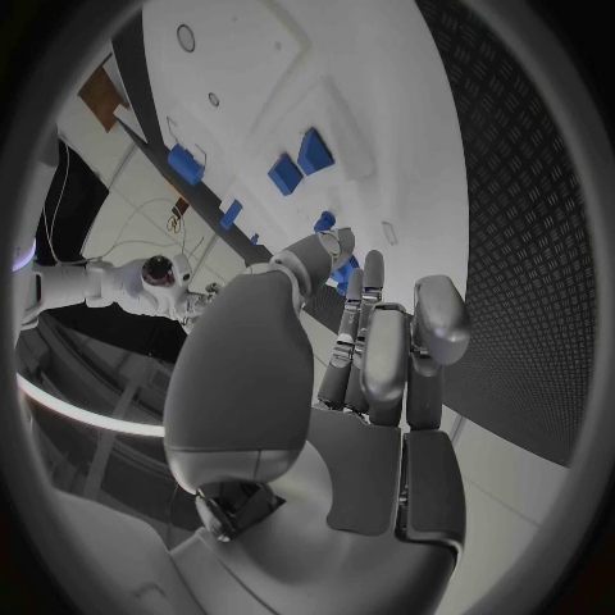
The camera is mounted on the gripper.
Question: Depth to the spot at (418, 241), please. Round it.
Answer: Looks like 11 centimeters.

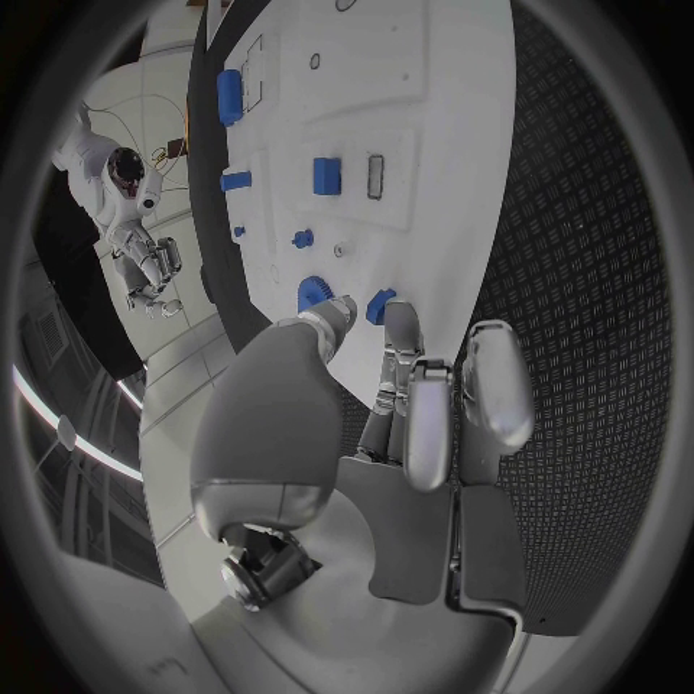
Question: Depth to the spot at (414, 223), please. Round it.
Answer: Looks like 11 centimeters.

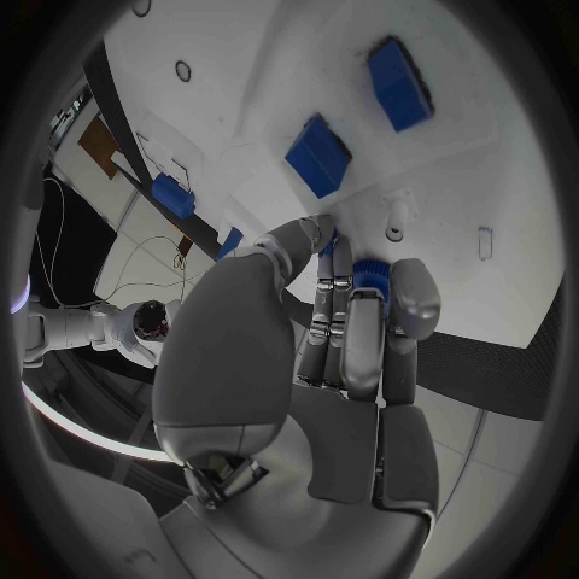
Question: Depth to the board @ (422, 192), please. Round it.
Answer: Looks like 6 centimeters.

